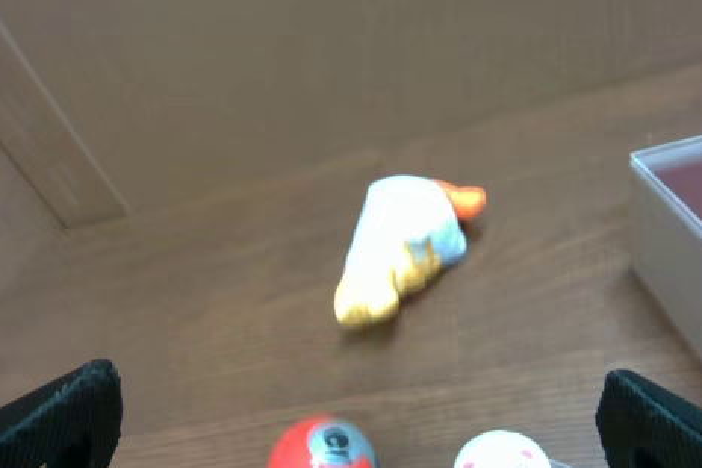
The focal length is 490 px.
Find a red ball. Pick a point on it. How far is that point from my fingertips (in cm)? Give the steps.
Where the fingertips would meet: pixel (358, 386), depth ~ 9.5 cm
Red ball: pixel (323, 452), depth ~ 24.1 cm
Ahead = object depth - fingertip depth = 24.1 - 9.5 = 14.6 cm
Right of the fingertips ~ -1.9 cm
Down from the fingertips ~ 8.4 cm
Distance = sqrt(ahead**2 + right**2 + down**2) = sqrt(14.6**2 + (-1.9)**2 + 8.4**2) = 17.0 cm
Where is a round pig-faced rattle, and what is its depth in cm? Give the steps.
Location: (501, 458)
Opposite edges: (457, 456), (546, 456)
Apparent size = 546 - 457 = 89 px
True size ~ 4.6 cm
Depth = focal length * true size / apparent size = 490 * 4.6 / 89 = 25.3 cm
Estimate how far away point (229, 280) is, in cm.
48.9
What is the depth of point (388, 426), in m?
0.304
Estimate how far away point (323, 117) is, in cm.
61.3
